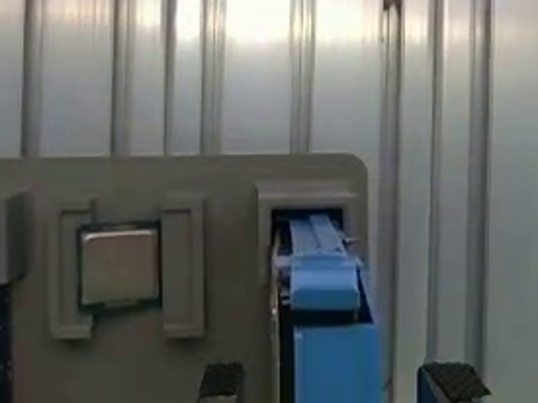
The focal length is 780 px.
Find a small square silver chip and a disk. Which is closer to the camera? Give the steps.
Small square silver chip: pixel (118, 263), depth ≈ 32.6 cm
Disk: pixel (327, 343), depth ≈ 18.6 cm
Compare the depths: 18.6 < 32.6
Closer: disk
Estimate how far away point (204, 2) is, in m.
0.350
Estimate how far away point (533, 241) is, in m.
0.349
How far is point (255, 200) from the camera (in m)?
0.335
